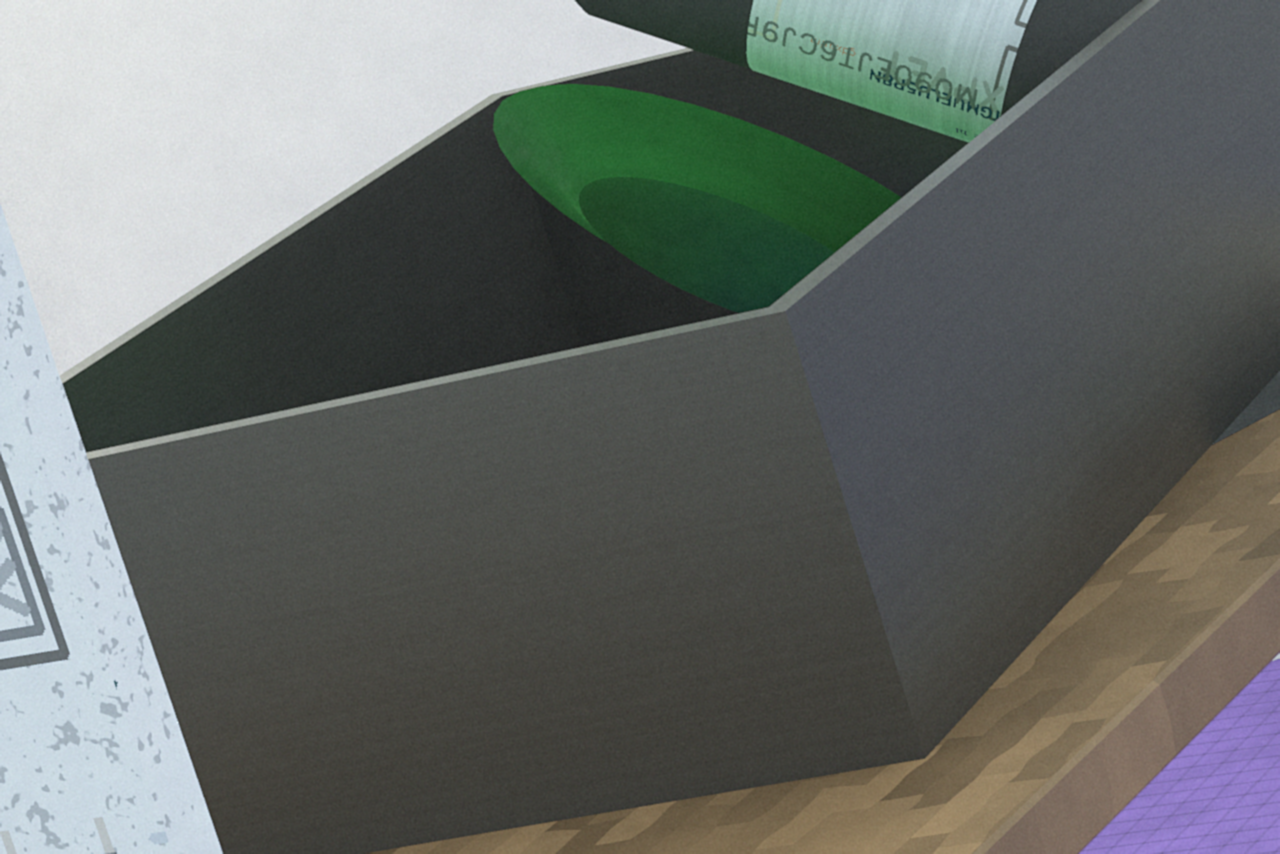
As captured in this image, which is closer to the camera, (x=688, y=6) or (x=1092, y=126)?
(x=1092, y=126)

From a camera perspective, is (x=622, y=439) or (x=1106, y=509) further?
(x=1106, y=509)

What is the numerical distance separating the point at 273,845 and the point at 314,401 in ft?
1.199

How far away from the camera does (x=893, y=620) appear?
6.422 feet

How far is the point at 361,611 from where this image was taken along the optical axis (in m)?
2.031

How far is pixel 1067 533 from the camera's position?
6.930ft

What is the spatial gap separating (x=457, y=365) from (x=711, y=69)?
185 mm

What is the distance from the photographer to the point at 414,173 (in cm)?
252.1

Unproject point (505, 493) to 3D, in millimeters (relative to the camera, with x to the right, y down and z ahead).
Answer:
(-49, 24, 1991)

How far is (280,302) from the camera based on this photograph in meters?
2.393

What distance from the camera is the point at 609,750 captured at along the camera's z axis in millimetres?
2009

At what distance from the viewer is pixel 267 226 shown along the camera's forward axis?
5.021 metres

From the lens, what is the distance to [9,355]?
4.681 feet

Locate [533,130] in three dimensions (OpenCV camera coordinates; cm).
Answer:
(-4.5, -12.5, 232.7)

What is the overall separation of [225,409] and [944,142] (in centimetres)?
39.0

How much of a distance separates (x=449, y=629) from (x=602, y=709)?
0.065m
